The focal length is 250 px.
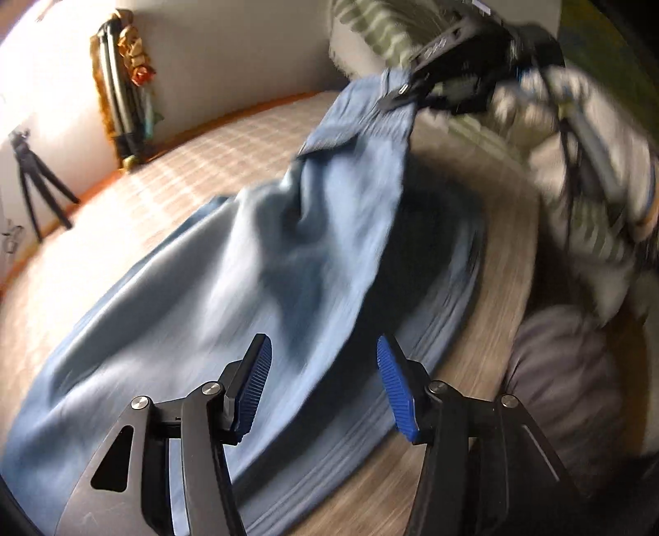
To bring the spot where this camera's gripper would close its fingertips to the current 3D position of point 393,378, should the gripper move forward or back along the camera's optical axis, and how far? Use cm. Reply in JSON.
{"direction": "back", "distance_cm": 4.4}

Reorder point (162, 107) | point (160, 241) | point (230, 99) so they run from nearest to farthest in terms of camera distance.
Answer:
1. point (160, 241)
2. point (162, 107)
3. point (230, 99)

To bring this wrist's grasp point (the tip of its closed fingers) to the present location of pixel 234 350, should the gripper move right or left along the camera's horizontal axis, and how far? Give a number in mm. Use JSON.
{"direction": "left", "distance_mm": 58}

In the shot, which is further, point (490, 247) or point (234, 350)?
point (490, 247)

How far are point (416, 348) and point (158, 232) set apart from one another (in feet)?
0.85

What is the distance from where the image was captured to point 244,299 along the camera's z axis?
0.537ft

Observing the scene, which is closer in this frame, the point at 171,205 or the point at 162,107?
the point at 171,205

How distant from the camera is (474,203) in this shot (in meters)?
0.27

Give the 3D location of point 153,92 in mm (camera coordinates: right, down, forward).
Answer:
(-315, -333, 290)

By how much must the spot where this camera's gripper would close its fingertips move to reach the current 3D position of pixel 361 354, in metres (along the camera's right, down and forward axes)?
(0.024, 0.018, 0.026)

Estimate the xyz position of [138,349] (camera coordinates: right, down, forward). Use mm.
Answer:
(-137, 56, 141)

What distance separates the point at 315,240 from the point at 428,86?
0.18 m

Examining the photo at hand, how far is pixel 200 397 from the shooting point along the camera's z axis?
6.3 centimetres

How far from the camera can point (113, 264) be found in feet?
0.63

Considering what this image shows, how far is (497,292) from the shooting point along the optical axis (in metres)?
0.19

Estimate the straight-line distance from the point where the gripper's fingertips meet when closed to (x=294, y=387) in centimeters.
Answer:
4.0

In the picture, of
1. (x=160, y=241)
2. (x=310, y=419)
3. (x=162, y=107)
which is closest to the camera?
(x=310, y=419)

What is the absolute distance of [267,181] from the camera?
264mm

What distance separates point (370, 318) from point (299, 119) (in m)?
0.38

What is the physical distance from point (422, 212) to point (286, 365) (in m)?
0.20

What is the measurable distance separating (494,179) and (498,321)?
0.27m

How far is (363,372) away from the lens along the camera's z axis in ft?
0.49

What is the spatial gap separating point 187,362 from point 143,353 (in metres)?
0.04

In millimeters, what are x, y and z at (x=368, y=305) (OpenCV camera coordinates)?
(31, 23, 178)

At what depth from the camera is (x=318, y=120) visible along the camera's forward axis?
386mm

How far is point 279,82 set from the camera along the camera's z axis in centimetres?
47.1

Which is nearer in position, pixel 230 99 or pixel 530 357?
pixel 530 357
